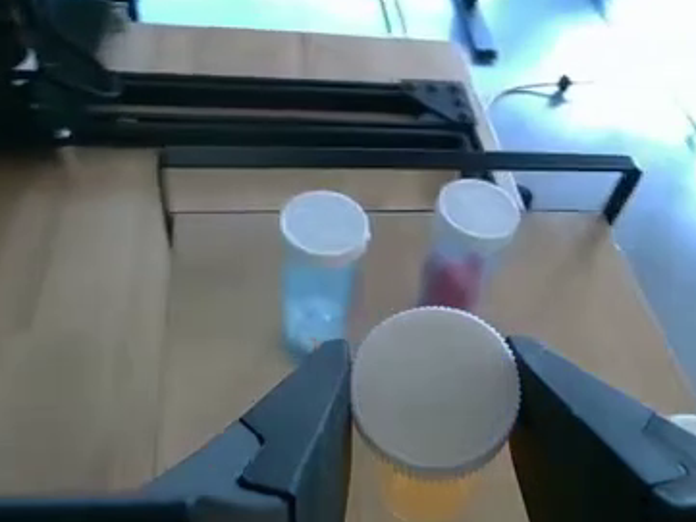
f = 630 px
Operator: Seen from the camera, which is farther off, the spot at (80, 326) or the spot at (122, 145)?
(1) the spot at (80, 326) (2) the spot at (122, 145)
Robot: 2
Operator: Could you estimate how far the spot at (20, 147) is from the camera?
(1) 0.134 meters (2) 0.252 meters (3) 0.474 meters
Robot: 3
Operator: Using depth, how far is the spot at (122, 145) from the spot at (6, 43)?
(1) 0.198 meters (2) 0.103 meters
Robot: 2
